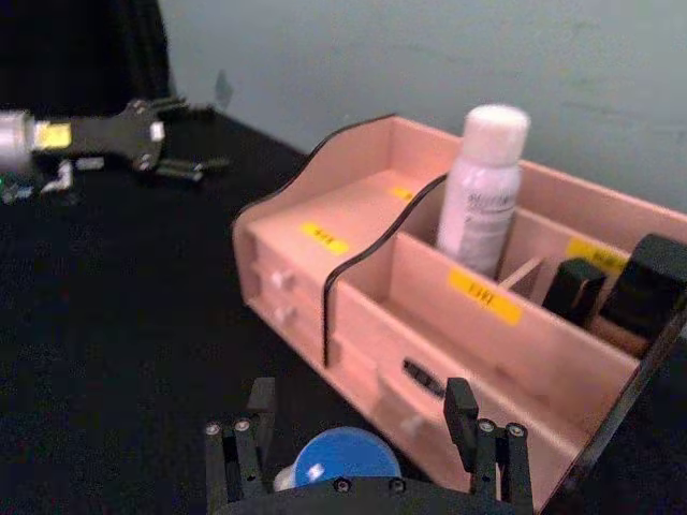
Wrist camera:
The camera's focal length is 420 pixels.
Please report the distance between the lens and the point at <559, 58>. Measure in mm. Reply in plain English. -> It's about 361 mm away.
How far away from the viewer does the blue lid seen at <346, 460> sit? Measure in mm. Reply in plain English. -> It's roughly 216 mm from the lens.
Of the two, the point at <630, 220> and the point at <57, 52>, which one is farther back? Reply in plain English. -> The point at <57, 52>, it's more distant.
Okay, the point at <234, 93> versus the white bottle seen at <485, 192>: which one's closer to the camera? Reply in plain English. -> The white bottle seen at <485, 192>, I think.
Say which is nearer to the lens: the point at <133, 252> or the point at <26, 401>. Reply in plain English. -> The point at <26, 401> is nearer the lens.
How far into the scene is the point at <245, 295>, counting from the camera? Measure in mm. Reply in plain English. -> The point at <245, 295> sits about 379 mm away.
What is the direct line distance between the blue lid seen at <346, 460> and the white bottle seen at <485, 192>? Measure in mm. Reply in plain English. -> 170 mm or so.
